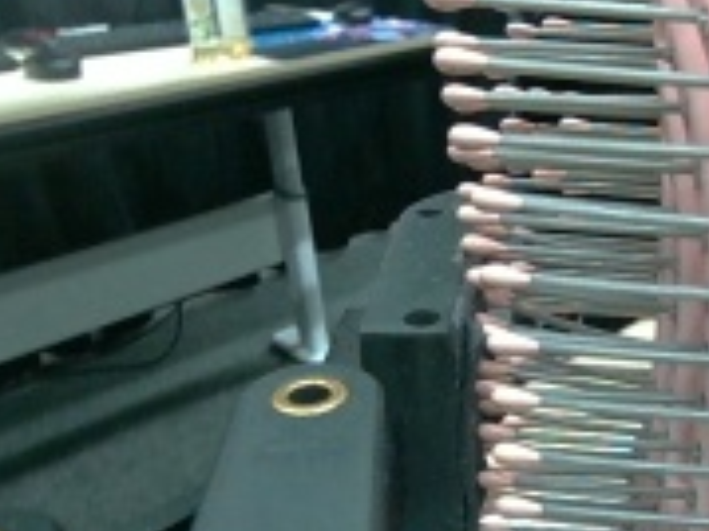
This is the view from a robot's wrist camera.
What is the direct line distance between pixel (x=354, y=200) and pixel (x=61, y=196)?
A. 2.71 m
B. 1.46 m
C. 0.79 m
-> C
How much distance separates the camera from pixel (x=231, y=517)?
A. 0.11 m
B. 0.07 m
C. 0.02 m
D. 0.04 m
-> B
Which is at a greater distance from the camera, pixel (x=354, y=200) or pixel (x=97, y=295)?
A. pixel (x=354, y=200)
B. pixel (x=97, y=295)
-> A
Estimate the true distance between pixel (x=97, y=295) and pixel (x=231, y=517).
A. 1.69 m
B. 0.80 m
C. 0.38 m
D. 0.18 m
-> A
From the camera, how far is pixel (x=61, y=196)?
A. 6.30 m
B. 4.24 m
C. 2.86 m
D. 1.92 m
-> D
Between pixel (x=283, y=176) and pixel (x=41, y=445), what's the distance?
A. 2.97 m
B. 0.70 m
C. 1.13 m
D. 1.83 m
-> B
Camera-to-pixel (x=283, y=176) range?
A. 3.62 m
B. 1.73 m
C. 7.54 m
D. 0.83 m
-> B
